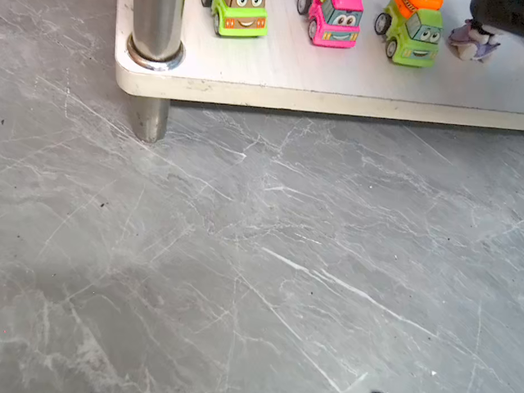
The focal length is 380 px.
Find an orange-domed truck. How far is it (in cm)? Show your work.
Pixel: (409, 24)
Endpoints: (382, 12), (442, 24)
Span in the image = √((442 − 382)² + (24 − 12)²) = 61 px
True span ≈ 3.9 cm
Depth = focal length × true span / span in the image = 380 × 3.9 / 61 = 24.3 cm
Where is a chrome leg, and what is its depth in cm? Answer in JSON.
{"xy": [147, 108], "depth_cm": 23.0}
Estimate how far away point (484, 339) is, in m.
0.25
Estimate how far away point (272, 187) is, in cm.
26.4
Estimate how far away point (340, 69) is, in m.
0.24
